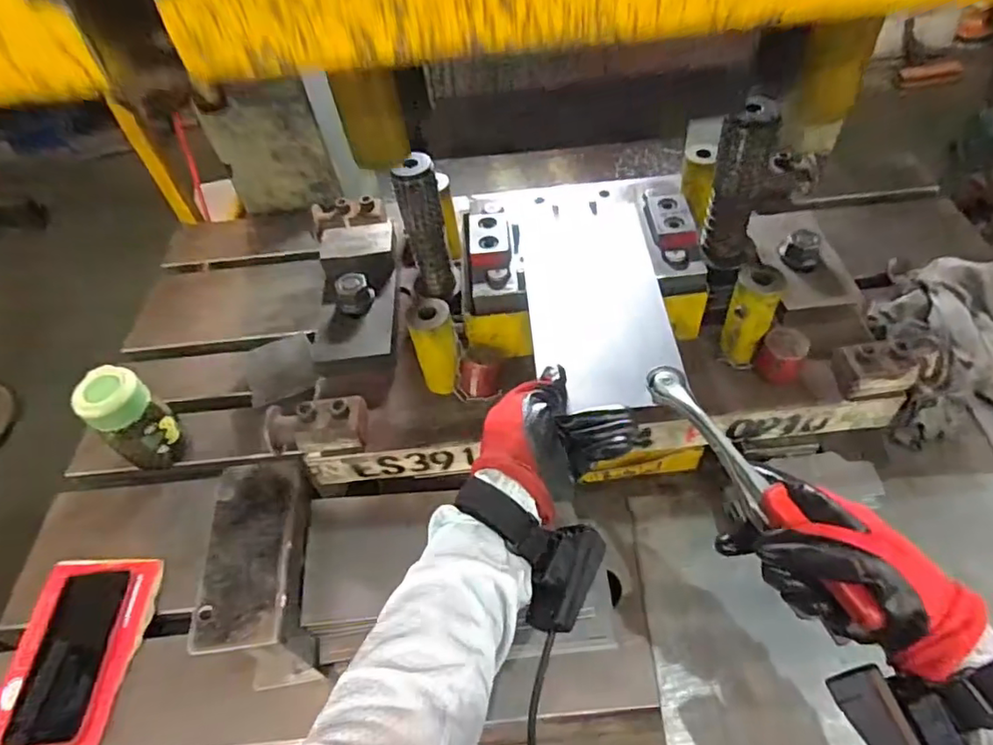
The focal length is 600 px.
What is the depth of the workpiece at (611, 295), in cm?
54.9
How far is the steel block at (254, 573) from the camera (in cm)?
52.3
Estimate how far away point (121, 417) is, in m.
0.66
